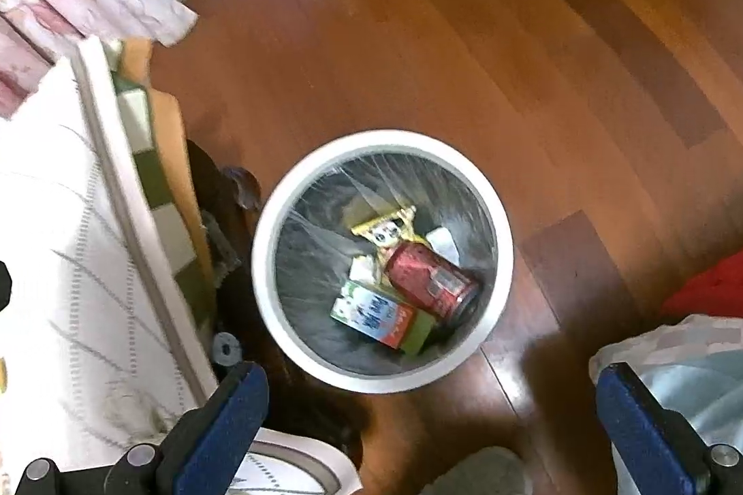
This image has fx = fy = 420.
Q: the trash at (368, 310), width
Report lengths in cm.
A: 5
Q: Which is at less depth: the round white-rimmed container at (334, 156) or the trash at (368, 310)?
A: round white-rimmed container
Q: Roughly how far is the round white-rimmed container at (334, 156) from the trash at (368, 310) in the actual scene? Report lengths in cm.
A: 18
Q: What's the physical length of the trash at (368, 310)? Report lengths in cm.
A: 11
